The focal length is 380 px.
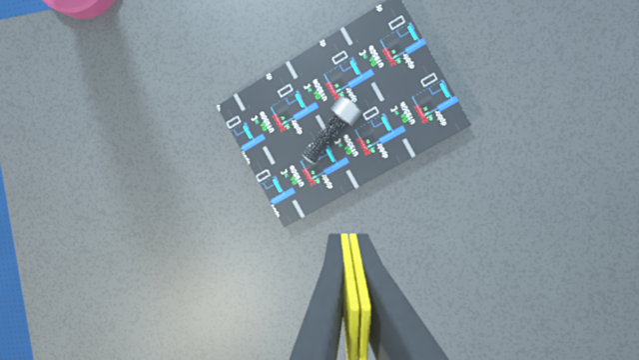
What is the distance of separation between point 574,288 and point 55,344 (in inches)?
21.44

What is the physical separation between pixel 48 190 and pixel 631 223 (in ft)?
1.911

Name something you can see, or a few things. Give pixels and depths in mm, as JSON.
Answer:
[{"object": "bolt", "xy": [341, 116], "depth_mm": 330}, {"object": "book", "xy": [306, 95], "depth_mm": 358}]

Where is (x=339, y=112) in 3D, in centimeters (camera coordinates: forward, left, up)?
(33.0, -1.8, 5.9)

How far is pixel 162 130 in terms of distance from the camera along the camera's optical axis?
0.394 metres

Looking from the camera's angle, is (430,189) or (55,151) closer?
(430,189)

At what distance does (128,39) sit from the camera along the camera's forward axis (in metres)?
0.393

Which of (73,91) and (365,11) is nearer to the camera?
(365,11)

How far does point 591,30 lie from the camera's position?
335 millimetres

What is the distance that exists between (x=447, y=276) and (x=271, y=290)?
0.176 metres

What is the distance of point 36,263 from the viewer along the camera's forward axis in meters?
0.424

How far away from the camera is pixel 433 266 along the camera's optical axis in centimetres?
36.6

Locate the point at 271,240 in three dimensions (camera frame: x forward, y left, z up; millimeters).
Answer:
(386, 49, -61)

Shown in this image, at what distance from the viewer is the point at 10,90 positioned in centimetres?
41.5

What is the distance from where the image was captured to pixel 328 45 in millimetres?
352

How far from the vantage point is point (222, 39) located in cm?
38.0

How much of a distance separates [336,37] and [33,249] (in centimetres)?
40.1
